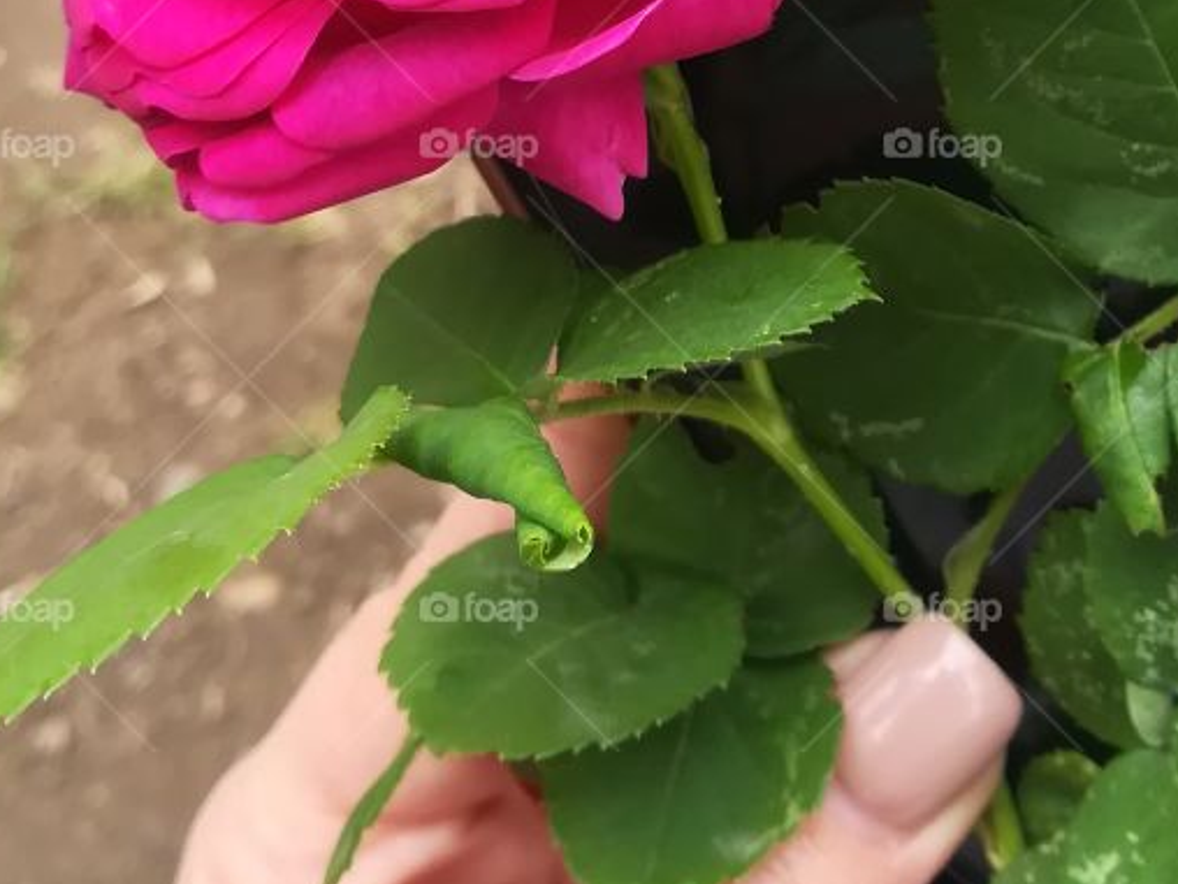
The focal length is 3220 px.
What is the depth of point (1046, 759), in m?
0.284
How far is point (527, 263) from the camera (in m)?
0.247
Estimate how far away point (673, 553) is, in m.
0.263
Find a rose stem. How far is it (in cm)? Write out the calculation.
Location: (757, 377)
Endpoints: (650, 73), (886, 613)
Size in pixels = √((886 - 650)² + (613 - 73)²) = 589 px
Real size ≈ 4.5 cm
Depth = focal length · real size / size in pixels = 3220 · 4.5 / 589 = 24.6 cm
